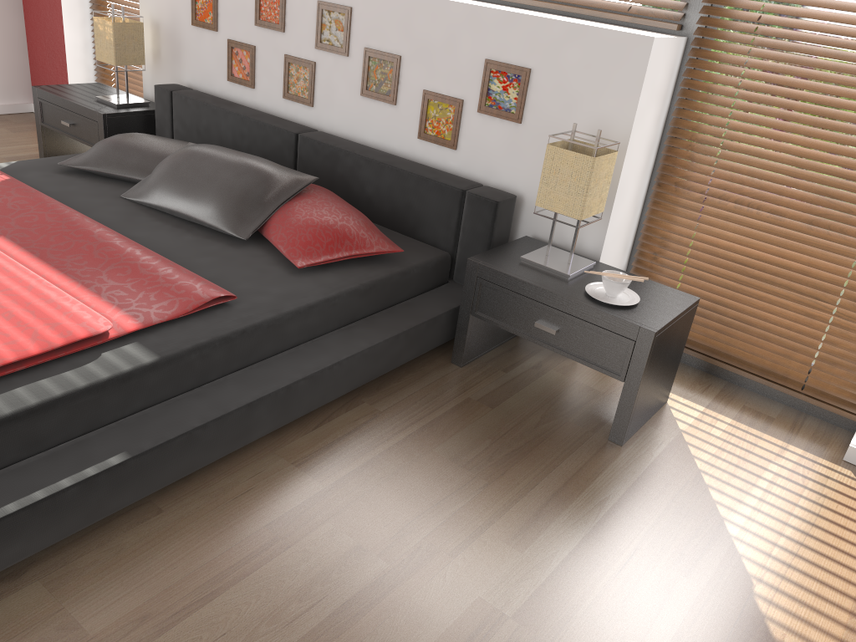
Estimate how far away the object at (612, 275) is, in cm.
239.7
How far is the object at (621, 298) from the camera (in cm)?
243.8
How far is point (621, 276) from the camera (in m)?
2.40
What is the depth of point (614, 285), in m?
2.39
